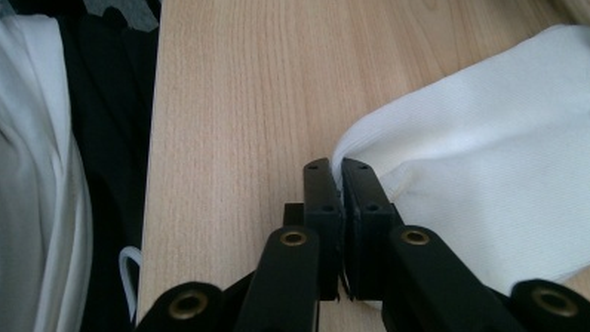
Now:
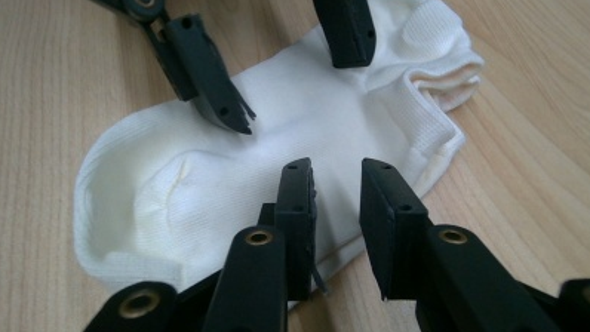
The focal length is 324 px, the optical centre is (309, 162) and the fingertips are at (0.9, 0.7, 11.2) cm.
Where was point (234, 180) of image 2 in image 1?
[455, 193]
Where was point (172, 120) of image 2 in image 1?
[406, 126]
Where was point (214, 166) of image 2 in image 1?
[437, 178]
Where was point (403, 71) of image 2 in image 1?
out of view
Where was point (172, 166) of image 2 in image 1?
[400, 172]
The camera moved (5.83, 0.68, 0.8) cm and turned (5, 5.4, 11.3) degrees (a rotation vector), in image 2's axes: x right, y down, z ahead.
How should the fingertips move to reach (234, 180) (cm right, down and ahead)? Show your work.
Same point in image 1: (455, 193)
Lens distortion: small
Without the rotation = (455, 193) rotated by (-5, -5.4, -11.3) degrees = (427, 194)
Parallax in x = 427 - 234 = 193 px
Pixels from centre = 427 - 309 = 118 px
Depth = (focal length * move right - pixels from centre * move ahead) / parallax = (324 * 5.83 - 118 * 0.8) / 193 = (1888.92 - 94.4) / 193 = 1794.52 / 193 = 9.3 cm
Right of the camera = (x - centre x) * depth / focal length = (234 - 309) * 9.3 / 324 = -2.2 cm
Down from the camera = (y - centre y) * depth / focal length = (180 - 162) * 9.3 / 324 = 0.5 cm
From the fingertips = (right, down, depth) - fingertips = (-2.2, 0.5, 9.3) - (0.9, 0.7, 11.2) = (-3.1, -0.2, -1.9) cm
Would closing now pinch that exact spot? maybe
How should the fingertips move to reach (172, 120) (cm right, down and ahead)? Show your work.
Same point in image 1: (406, 126)
Lens distortion: small
Without the rotation = (406, 126) rotated by (-5, -5.4, -11.3) degrees = (367, 140)
Parallax in x = 367 - 172 = 195 px
Pixels from centre = 367 - 309 = 58 px
Depth = (focal length * move right - pixels from centre * move ahead) / parallax = (324 * 5.83 - 58 * 0.8) / 195 = (1888.92 - 46.4) / 195 = 1842.52 / 195 = 9.4 cm
Right of the camera = (x - centre x) * depth / focal length = (172 - 309) * 9.4 / 324 = -4.0 cm
Down from the camera = (y - centre y) * depth / focal length = (120 - 162) * 9.4 / 324 = -1.2 cm
From the fingertips = (right, down, depth) - fingertips = (-4.0, -1.2, 9.4) - (0.9, 0.7, 11.2) = (-4.9, -1.9, -1.8) cm
Would closing now pinch that exact spot? no
